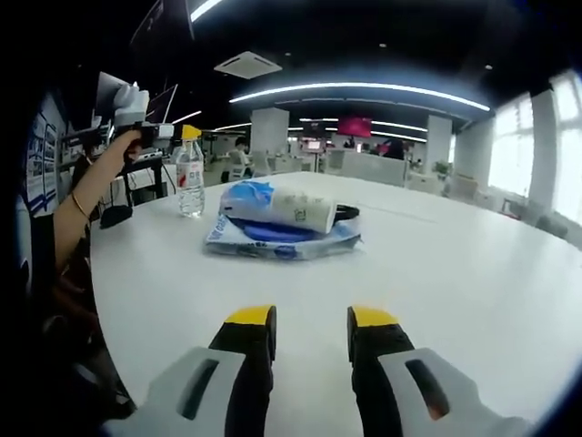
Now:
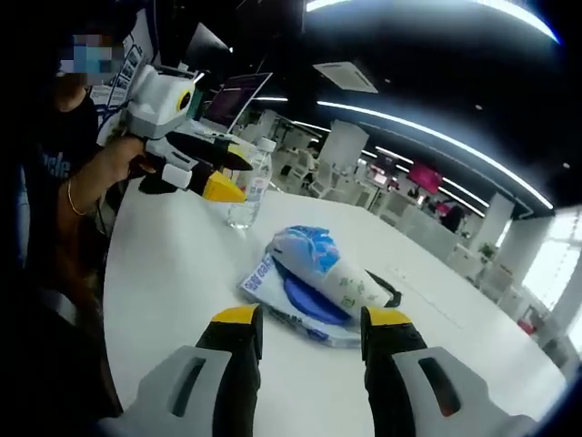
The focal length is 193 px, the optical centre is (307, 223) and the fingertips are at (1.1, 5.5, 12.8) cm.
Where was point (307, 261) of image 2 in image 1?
[254, 203]
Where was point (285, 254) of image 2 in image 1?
[235, 208]
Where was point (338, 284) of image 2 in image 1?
[285, 204]
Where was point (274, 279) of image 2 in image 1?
[232, 229]
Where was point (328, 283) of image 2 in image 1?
[276, 208]
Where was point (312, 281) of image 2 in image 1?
[265, 216]
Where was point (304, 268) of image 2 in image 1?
[253, 209]
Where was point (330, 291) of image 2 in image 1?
[282, 214]
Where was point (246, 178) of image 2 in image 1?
[184, 169]
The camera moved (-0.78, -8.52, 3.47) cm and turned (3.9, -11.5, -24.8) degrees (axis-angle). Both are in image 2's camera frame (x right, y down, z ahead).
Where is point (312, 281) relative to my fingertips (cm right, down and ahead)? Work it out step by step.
In image 1: (265, 216)
Lens distortion: small
Corrected for the turn = (265, 216) rotated by (-3.9, 11.5, 24.8) degrees = (307, 220)
Parallax in y = 220 - 281 = -61 px
Pixels from centre = 220 - 223 = -3 px
Depth = (focal length * move down - pixels from centre * move ahead) / parallax = (193 * (-8.52) - (-3) * 3.47) / (-61) = (-1644.36 - (-10.41)) / (-61) = -1633.95 / (-61) = 26.8 cm
Right of the camera: about 0.6 cm
Down from the camera: about 8.3 cm
From the fingertips = (right, down, depth) - fingertips = (0.6, 8.3, 26.8) - (1.1, 5.5, 12.8) = (-0.5, 2.8, 14.0) cm
Would closing now pinch that exact spot? no
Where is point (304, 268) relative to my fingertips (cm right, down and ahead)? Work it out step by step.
In image 1: (253, 209)
Lens distortion: small
Corrected for the turn = (253, 209) rotated by (-3.9, 11.5, 24.8) degrees = (300, 210)
Parallax in y = 210 - 268 = -58 px
Pixels from centre = 210 - 223 = -13 px
Depth = (focal length * move down - pixels from centre * move ahead) / parallax = (193 * (-8.52) - (-13) * 3.47) / (-58) = (-1644.36 - (-45.11)) / (-58) = -1599.25 / (-58) = 27.6 cm
Right of the camera = (x - centre x) * depth / focal length = (304 - 307) * 27.6 / 193 = -0.4 cm
Down from the camera = (y - centre y) * depth / focal length = (268 - 223) * 27.6 / 193 = 6.4 cm
From the fingertips = (right, down, depth) - fingertips = (-0.4, 6.4, 27.6) - (1.1, 5.5, 12.8) = (-1.5, 0.9, 14.8) cm
Would closing now pinch that exact spot? no
